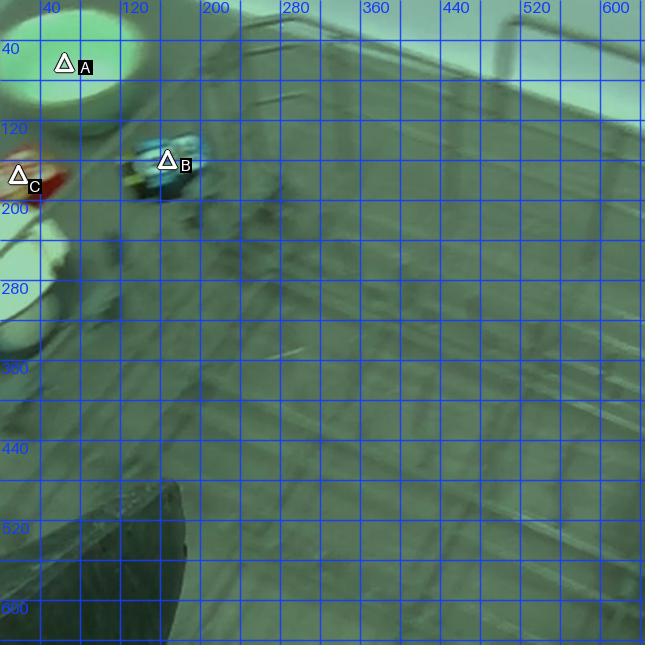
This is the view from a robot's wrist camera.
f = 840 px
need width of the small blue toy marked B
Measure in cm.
The small blue toy marked B: about 6.9 cm.
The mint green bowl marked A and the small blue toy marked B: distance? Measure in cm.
About 13.4 cm.
